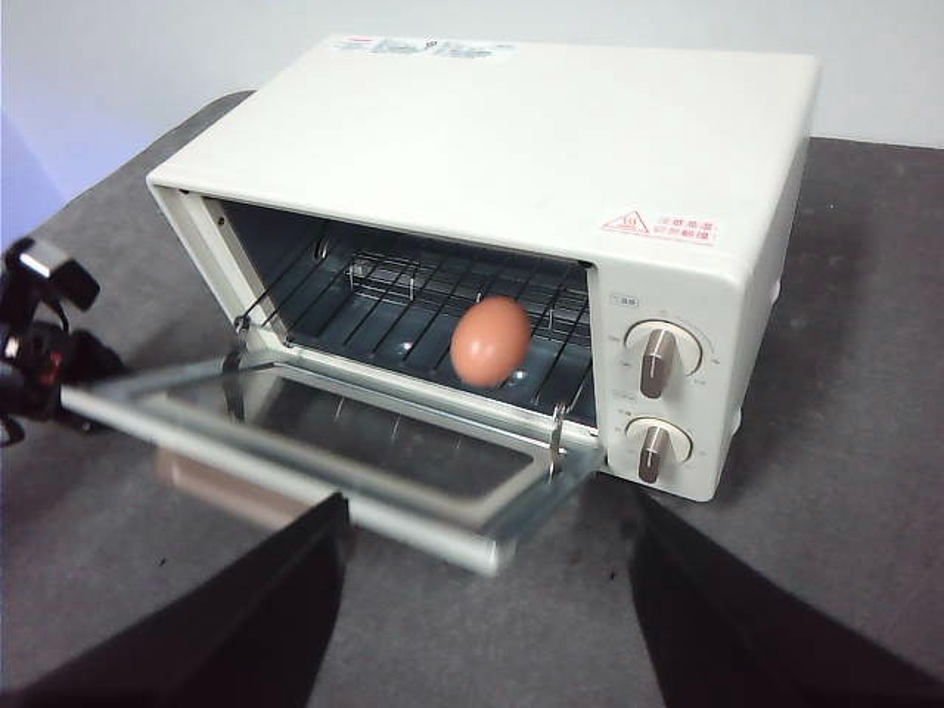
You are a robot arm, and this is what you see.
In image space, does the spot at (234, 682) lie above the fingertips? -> no
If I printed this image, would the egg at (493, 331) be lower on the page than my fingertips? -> no
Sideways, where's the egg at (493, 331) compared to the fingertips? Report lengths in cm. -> right by 0.6
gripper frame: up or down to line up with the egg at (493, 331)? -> down
